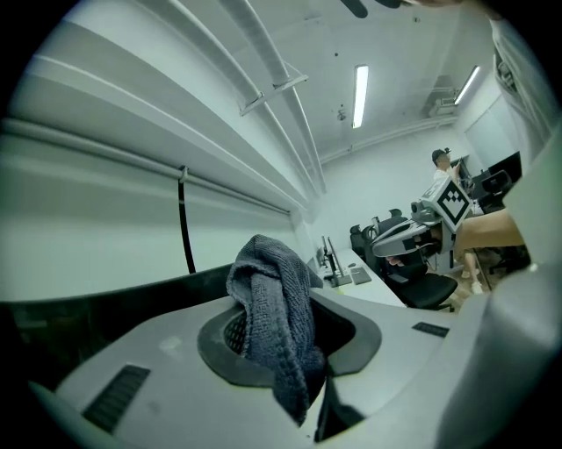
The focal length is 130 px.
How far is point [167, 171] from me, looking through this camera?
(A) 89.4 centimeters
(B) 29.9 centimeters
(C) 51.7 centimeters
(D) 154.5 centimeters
C
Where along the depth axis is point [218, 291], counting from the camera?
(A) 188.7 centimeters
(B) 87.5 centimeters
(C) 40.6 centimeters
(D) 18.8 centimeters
D
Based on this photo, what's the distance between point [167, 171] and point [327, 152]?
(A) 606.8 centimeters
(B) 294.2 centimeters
B
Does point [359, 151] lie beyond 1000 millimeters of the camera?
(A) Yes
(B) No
A
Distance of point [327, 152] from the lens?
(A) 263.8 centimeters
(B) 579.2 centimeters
A
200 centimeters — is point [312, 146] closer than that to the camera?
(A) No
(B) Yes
B
